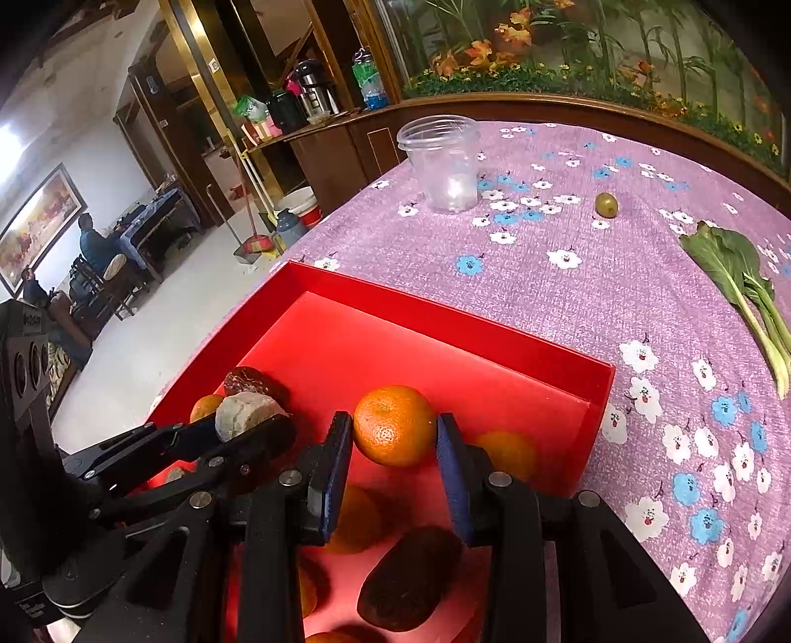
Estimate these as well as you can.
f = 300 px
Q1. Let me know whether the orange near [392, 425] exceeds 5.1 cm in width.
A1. No

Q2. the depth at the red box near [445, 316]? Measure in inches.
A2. 6.2 in

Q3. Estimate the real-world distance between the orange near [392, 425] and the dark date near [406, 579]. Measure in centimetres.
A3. 6.0 cm

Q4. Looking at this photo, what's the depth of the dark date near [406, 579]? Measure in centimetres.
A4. 8.5 cm

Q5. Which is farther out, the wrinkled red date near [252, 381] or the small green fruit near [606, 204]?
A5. The small green fruit

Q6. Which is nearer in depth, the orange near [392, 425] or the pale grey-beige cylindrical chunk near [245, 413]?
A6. The orange

